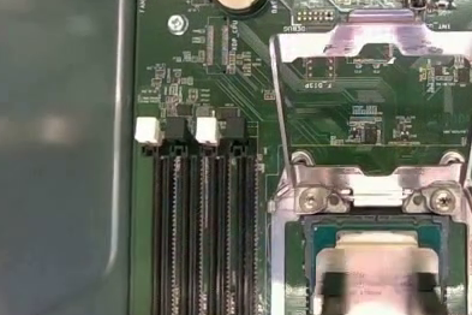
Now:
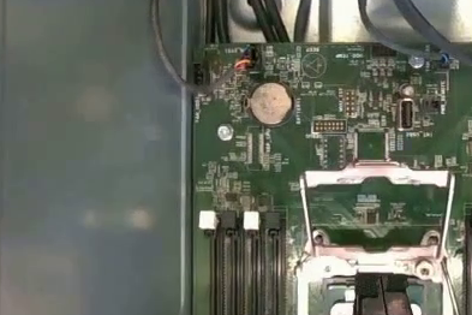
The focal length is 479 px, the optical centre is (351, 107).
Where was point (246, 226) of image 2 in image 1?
[200, 139]
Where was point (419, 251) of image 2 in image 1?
[436, 174]
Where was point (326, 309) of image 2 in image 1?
[309, 258]
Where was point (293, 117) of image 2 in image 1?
[268, 3]
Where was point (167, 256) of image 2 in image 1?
[88, 176]
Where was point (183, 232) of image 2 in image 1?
[117, 153]
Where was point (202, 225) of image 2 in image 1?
[140, 138]
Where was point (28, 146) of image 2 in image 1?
out of view
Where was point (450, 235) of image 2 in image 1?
out of view
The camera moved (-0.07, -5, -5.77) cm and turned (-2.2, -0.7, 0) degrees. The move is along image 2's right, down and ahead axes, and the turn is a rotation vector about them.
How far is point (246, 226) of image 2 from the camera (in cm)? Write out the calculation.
Same point in image 1: (200, 139)
Lens distortion: small
With the camera's turn undone = (200, 139) rotated by (2.2, 0.7, 0) degrees = (207, 120)
Shift in y = 120 - 226 = -106 px
Pixels from centre = 120 - 107 = 13 px
Depth = (focal length * move down - pixels from centre * move ahead) / shift = (479 * (-5) - 13 * (-5.77)) / (-106) = (-2395 - (-75.01)) / (-106) = -2319.99 / (-106) = 21.9 cm
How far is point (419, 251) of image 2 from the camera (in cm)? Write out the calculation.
Same point in image 1: (436, 174)
Lens distortion: small
With the camera's turn undone = (436, 174) rotated by (2.2, 0.7, 0) degrees = (442, 155)
Shift in y = 155 - 251 = -96 px
Pixels from centre = 155 - 107 = 48 px
Depth = (focal length * move down - pixels from centre * move ahead) / shift = (479 * (-5) - 48 * (-5.77)) / (-96) = (-2395 - (-276.96)) / (-96) = -2118.04 / (-96) = 22.1 cm
